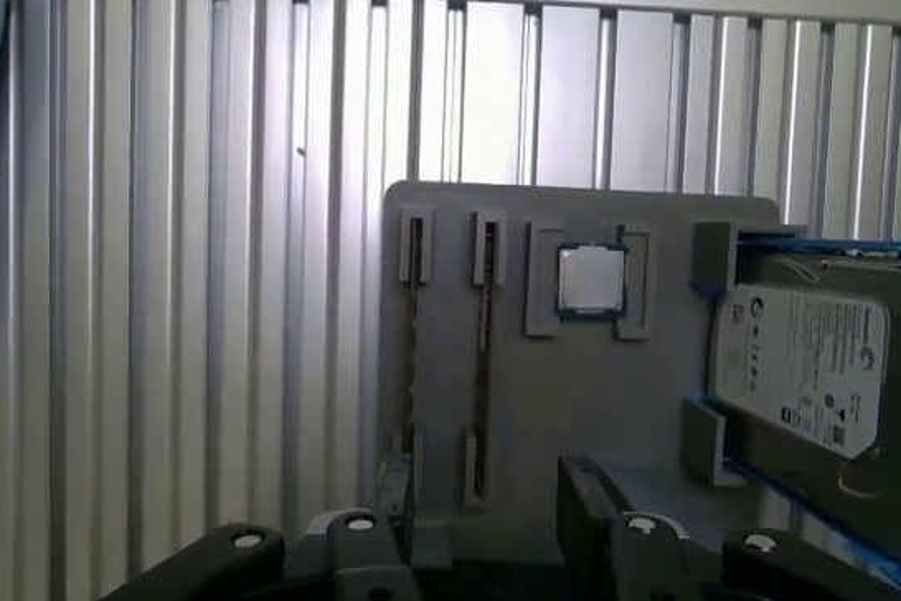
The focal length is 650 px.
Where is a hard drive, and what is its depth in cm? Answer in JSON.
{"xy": [840, 350], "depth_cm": 24.0}
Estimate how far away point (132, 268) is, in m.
0.331
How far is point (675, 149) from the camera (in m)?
0.341
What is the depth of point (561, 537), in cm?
14.1
